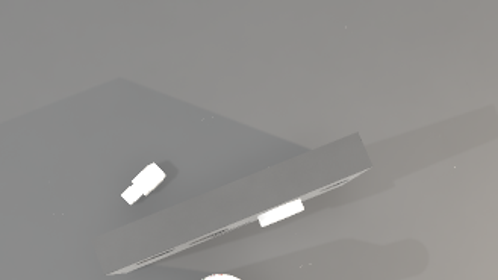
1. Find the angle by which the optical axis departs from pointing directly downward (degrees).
11°
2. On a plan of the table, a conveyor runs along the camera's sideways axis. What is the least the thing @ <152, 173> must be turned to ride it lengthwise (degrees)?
44°
